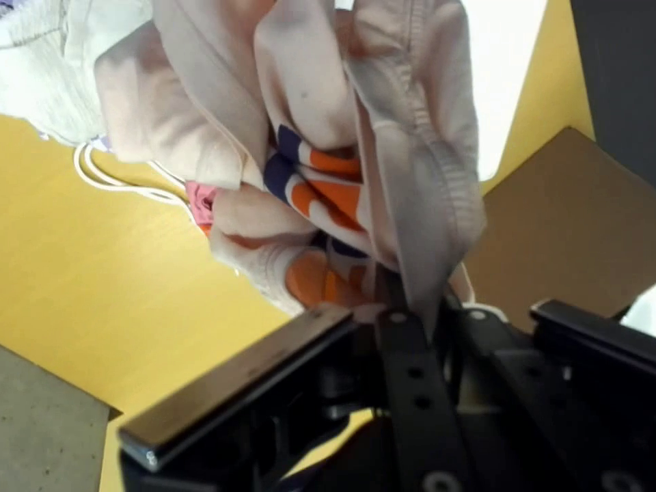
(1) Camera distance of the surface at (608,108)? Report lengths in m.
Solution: 1.645 m
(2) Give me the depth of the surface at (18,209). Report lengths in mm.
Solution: 609 mm
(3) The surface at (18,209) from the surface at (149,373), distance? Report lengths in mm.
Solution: 359 mm
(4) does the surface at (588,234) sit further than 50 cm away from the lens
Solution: yep
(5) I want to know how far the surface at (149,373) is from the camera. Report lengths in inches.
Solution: 33.3 in
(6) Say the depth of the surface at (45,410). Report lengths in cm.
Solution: 75.4 cm
